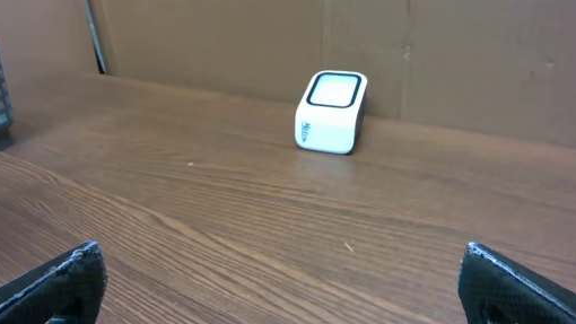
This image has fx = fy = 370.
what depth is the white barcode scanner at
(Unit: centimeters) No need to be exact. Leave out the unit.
52

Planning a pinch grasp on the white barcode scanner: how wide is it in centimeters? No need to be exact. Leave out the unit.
9

